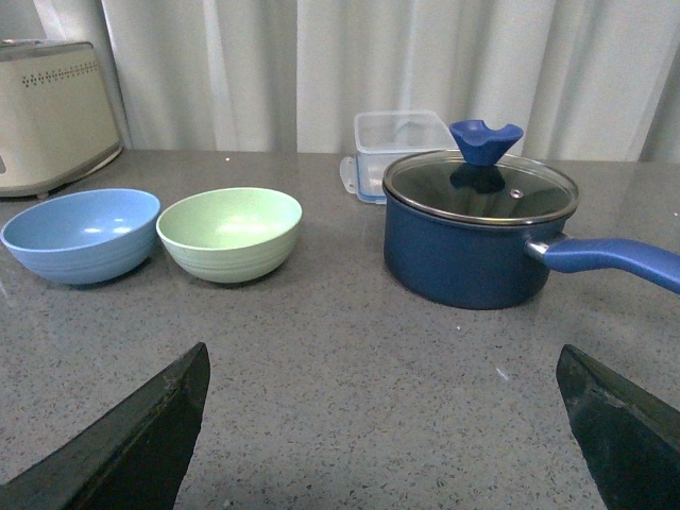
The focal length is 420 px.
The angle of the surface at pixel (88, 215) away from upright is 22°.
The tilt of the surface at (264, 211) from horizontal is 73°.
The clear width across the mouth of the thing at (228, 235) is 13 cm.
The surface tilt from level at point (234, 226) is 55°.
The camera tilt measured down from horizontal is 31°.
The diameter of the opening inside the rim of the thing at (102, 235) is 13 cm.
